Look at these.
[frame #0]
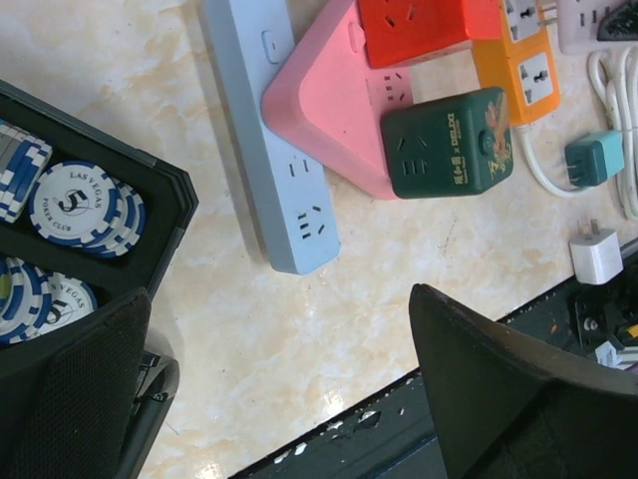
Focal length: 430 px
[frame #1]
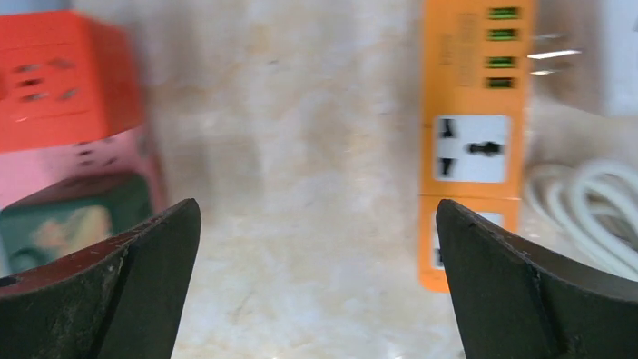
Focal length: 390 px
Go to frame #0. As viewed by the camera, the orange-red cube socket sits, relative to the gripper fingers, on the right.
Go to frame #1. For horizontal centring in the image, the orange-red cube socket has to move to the right.
